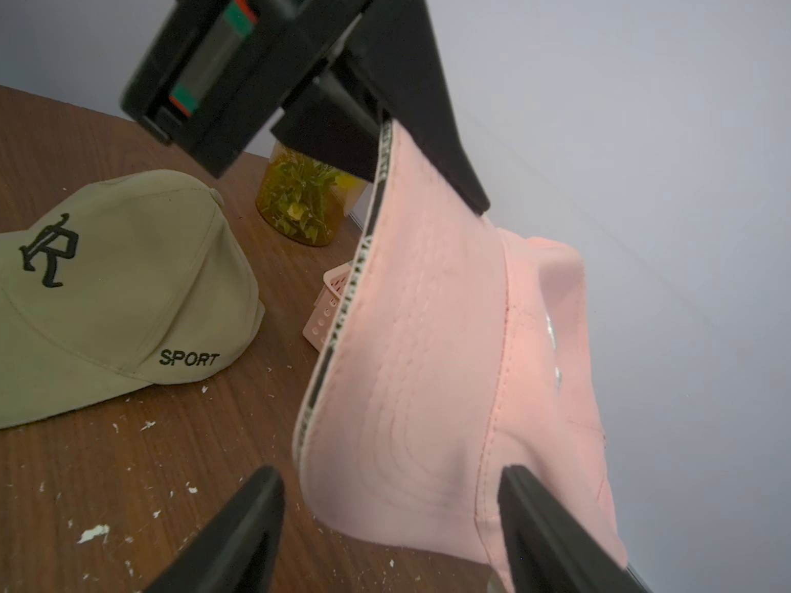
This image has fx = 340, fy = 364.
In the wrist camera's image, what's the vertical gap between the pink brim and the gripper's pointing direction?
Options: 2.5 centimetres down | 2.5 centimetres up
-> 2.5 centimetres up
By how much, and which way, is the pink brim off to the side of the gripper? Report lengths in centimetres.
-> 1.6 centimetres to the right
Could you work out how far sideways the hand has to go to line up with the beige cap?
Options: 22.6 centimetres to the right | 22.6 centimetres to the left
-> 22.6 centimetres to the left
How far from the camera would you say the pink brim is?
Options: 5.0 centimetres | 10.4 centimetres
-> 10.4 centimetres
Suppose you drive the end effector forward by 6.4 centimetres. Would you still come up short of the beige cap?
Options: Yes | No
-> Yes
